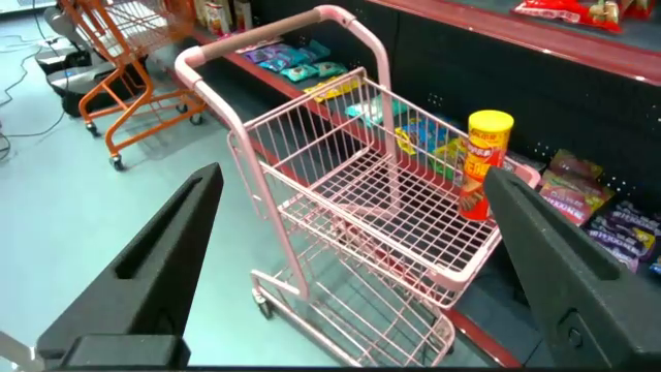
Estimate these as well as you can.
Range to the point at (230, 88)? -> approximately 6.9 feet
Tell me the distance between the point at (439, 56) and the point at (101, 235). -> approximately 5.0 feet
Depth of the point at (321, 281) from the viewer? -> approximately 4.0 feet
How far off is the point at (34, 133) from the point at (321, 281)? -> approximately 6.8 feet
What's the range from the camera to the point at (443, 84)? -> approximately 3.6 feet
